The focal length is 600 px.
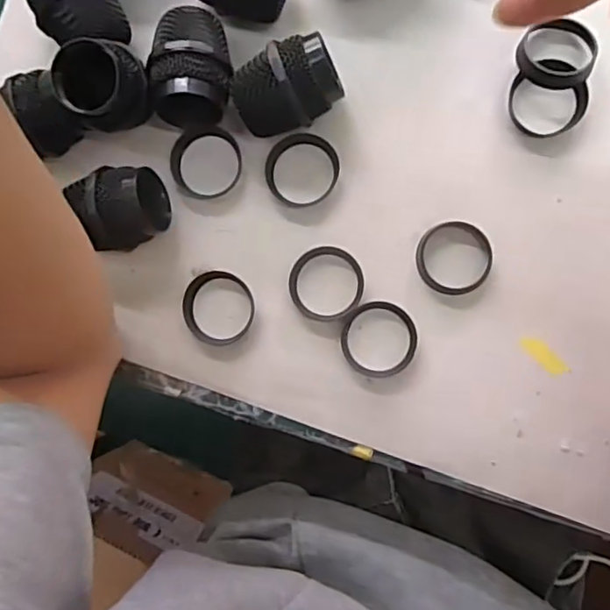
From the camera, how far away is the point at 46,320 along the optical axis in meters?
0.269

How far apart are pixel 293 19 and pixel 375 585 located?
383 millimetres

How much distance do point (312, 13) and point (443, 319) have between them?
20.5cm

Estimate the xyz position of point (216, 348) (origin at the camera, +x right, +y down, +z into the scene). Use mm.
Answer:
(-55, 27, 366)

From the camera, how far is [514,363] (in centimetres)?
35.4

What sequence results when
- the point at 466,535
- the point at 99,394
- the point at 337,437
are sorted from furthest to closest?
the point at 466,535, the point at 337,437, the point at 99,394

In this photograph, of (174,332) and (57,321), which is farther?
(174,332)

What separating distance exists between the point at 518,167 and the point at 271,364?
0.620 feet

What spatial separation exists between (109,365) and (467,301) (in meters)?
0.212

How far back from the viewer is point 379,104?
1.201 feet

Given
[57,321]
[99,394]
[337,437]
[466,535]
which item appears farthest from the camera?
[466,535]

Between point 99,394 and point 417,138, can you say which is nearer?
point 99,394

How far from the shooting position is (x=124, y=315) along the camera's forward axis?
1.196 feet

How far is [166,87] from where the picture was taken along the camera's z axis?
0.333 meters

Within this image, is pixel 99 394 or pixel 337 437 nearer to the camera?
pixel 99 394

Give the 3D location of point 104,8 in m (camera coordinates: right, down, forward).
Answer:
(-0.117, -0.174, 0.350)

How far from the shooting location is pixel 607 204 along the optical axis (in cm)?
34.7

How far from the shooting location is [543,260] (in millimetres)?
353

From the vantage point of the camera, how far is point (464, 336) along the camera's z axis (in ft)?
1.173

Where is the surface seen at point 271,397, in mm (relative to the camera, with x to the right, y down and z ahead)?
(-21, 57, 365)

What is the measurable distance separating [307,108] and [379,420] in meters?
0.188

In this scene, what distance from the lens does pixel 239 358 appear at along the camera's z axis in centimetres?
36.7

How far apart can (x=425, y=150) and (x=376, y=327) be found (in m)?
0.111
